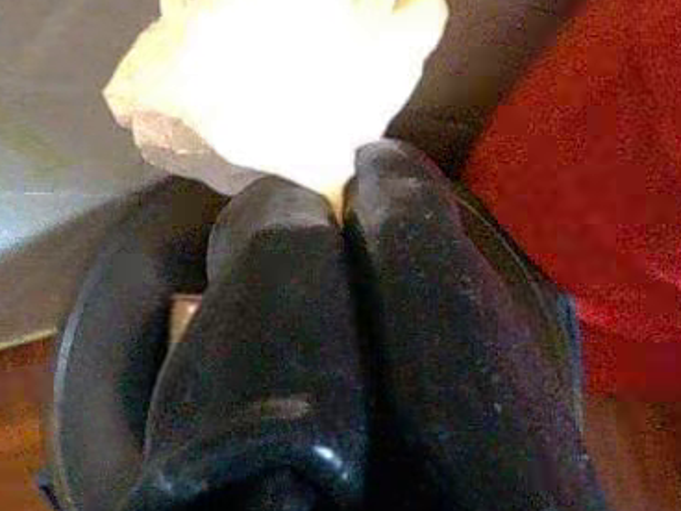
Query: is the crumpled white paper wad at (x=278, y=24) further away than 4.7 centimetres from cam
Reply YES or NO.
Result: YES.
Query: farther from camera: the point at (x=530, y=237) or the point at (x=361, y=2)?
Result: The point at (x=530, y=237).
Query: Can you tell how far the point at (x=278, y=12) is from the camera?
Result: 9.2 centimetres.
Query: Is the point at (x=643, y=452) nearer the camera than the point at (x=419, y=2), or is it the reverse?
Result: The point at (x=419, y=2).
